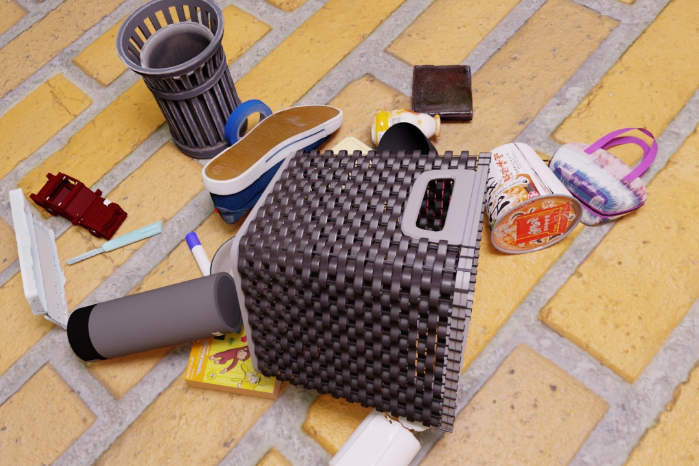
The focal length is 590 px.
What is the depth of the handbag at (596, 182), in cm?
87.2
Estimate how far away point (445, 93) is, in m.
0.987
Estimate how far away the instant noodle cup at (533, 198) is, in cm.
84.5
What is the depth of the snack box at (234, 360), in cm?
83.2
